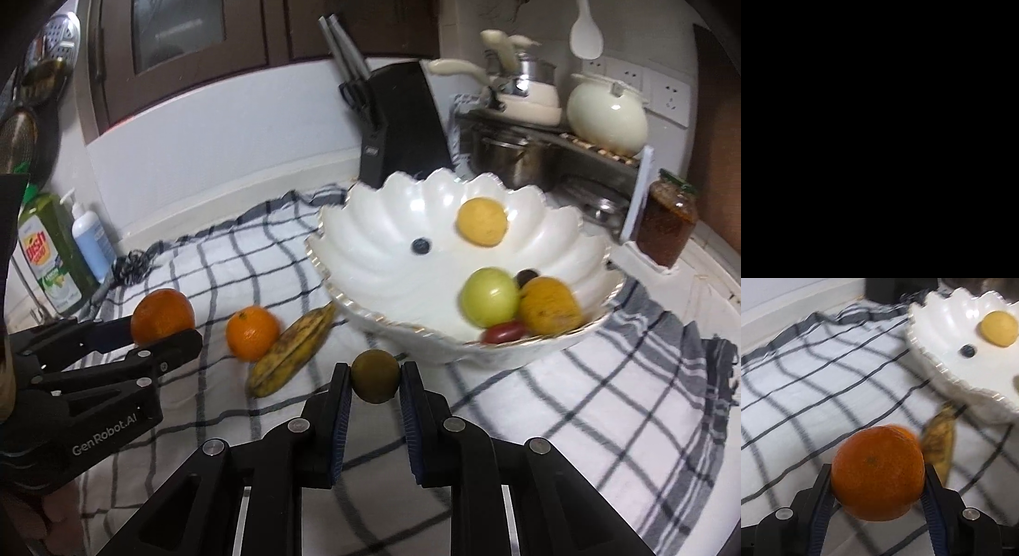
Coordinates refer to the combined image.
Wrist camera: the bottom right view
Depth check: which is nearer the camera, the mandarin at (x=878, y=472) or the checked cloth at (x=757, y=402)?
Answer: the mandarin
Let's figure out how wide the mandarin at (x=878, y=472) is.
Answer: 43 millimetres
